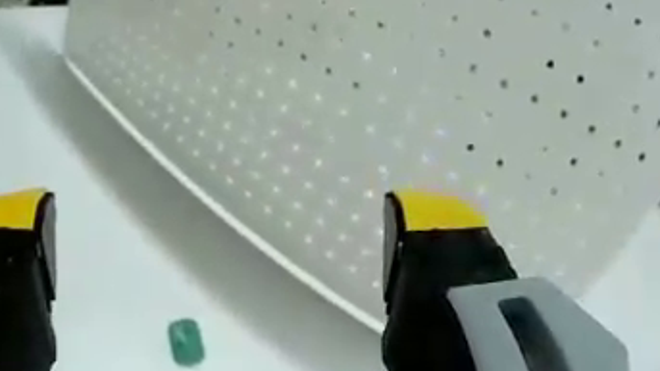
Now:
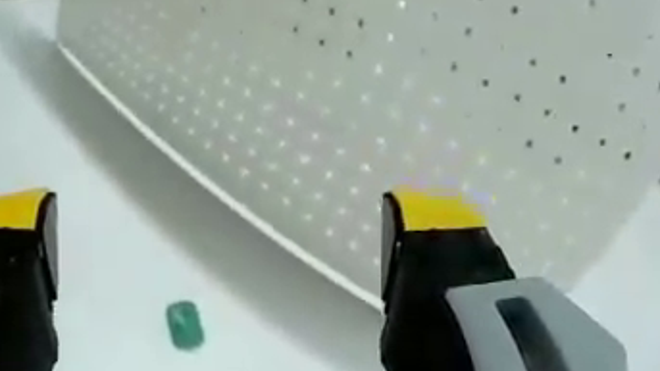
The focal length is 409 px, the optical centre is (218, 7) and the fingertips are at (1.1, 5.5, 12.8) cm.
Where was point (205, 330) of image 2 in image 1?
[206, 347]
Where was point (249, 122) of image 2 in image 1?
[254, 145]
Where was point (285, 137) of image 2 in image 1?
[289, 162]
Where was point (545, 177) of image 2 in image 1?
[543, 209]
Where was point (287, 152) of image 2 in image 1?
[291, 177]
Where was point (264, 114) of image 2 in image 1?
[270, 139]
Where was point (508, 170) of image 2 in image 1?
[507, 200]
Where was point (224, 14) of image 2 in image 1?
[232, 38]
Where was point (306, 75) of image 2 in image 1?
[313, 103]
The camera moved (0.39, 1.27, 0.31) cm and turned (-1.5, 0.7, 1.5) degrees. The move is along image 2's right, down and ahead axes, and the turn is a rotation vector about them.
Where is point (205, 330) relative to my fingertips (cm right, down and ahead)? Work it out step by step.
Match in image 1: (206, 347)
Lens distortion: too large to triangulate
Estimated depth ≈ 23.9 cm
Right of the camera ≈ -1.0 cm
Down from the camera ≈ 24.6 cm
Offset = (right, down, depth) - fingertips = (-1.0, 24.6, 23.9) - (1.1, 5.5, 12.8) = (-2.1, 19.1, 11.1) cm
Would the fingertips close on that exact spot? no
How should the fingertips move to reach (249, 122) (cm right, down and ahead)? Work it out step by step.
Match in image 1: (254, 145)
Lens distortion: too large to triangulate
Estimated depth ≈ 36.7 cm
Right of the camera ≈ 2.8 cm
Down from the camera ≈ 10.6 cm
Offset = (right, down, depth) - fingertips = (2.8, 10.6, 36.7) - (1.1, 5.5, 12.8) = (1.7, 5.1, 23.9) cm
Would the fingertips close on that exact spot? no
